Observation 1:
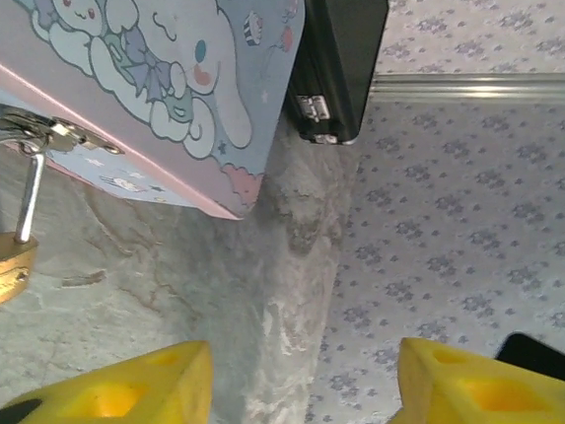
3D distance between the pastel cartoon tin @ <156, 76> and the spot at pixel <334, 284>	25.2 in
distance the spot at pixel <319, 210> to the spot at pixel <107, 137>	16.6 in
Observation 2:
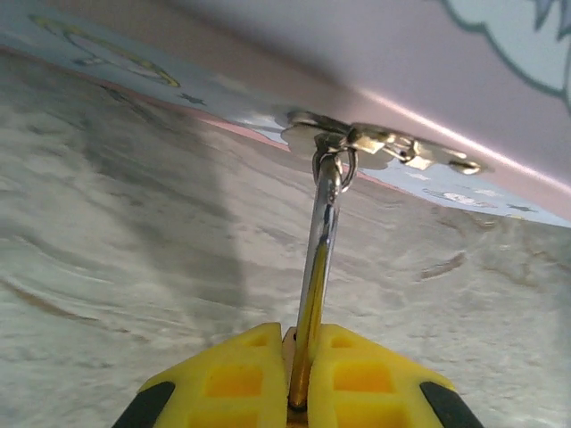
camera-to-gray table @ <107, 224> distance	3.6 in
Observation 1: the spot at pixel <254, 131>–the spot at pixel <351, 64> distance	7.8 in
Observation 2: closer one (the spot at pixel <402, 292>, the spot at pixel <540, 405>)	the spot at pixel <402, 292>
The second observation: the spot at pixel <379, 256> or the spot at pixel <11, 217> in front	the spot at pixel <11, 217>
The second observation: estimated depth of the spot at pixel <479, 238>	5.8 in
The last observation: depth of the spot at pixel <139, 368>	4.0 in
